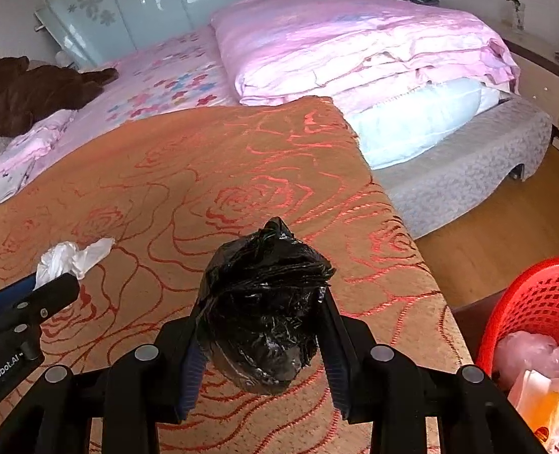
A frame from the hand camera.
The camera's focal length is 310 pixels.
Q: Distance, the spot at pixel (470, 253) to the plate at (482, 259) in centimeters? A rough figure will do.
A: Not in this picture.
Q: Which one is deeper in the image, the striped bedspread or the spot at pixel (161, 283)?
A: Not in the image.
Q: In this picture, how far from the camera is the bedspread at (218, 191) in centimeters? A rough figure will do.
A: 26 centimeters.
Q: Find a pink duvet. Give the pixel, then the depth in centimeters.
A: (359, 40), 59 centimeters
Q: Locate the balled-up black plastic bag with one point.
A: (263, 307)
